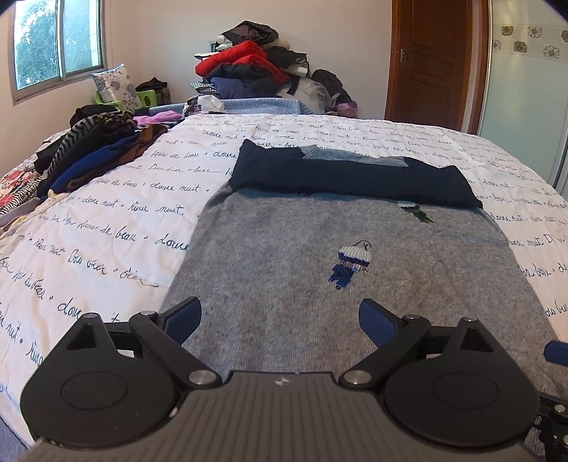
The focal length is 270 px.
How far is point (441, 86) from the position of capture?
6.537 ft

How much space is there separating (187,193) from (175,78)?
2.710 meters

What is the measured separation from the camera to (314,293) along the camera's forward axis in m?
0.229

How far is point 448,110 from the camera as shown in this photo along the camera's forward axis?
6.990 ft

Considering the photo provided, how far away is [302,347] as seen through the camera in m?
0.185

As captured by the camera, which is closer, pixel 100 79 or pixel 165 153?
pixel 165 153

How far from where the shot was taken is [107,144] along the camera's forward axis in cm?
47.8

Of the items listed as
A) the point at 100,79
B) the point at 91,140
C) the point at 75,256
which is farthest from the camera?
the point at 100,79

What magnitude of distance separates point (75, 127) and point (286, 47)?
2.128m

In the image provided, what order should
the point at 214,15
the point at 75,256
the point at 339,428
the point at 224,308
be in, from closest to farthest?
1. the point at 339,428
2. the point at 224,308
3. the point at 75,256
4. the point at 214,15

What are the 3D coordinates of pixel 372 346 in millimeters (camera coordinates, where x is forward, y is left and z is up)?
(180, -69, -81)

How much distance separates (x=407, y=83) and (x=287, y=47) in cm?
120.1

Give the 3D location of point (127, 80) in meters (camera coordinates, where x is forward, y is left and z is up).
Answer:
(1.814, 1.400, 1.448)

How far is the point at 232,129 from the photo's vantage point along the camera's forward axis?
0.660 metres

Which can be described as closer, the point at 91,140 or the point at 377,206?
the point at 377,206

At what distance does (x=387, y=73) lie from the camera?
206.6 cm

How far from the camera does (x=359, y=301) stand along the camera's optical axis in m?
0.219

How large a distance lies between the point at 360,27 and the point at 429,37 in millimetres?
698

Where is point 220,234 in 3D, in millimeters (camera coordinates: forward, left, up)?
(296, 68, 6)

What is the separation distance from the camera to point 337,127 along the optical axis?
670 mm

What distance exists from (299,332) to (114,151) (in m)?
0.542

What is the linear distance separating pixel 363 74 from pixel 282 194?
2.448 m

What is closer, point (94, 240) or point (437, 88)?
point (94, 240)
